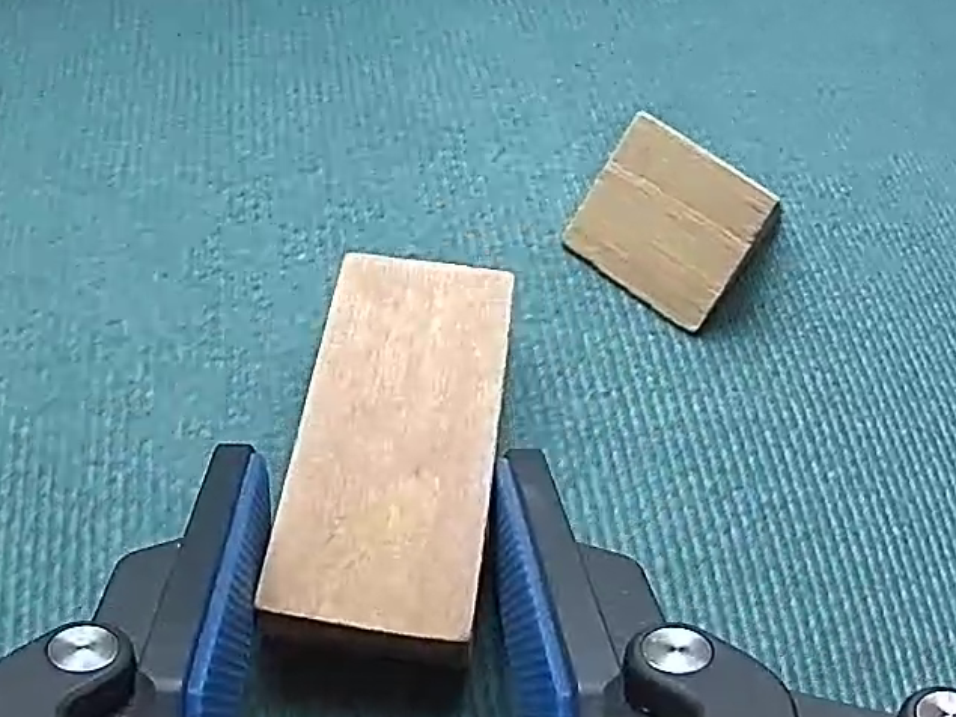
Q: Reading the objects left to right like words in a sentence, does the wooden wedge come after or before the flat rectangular wooden block at (392,448)? Return JSON.
A: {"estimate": "after"}
Q: Ranking the objects by how close they appear to the image's bottom edge, closest first, does the wooden wedge rank above the flat rectangular wooden block at (392,448)? Return JSON.
A: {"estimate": "no"}
Q: If the picture were mirrored top-to-bottom, would the wooden wedge then sit nearer the top edge than the flat rectangular wooden block at (392,448)? Return JSON.
A: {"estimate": "no"}
Q: If the frame were rotated by one half-turn, where would the wooden wedge sit relative to the flat rectangular wooden block at (392,448), right or left? Return JSON.
A: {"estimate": "left"}
